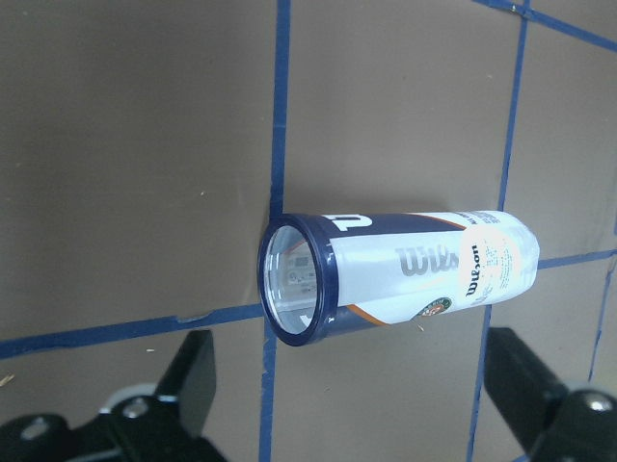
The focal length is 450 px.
width of the can: 6.8 cm.
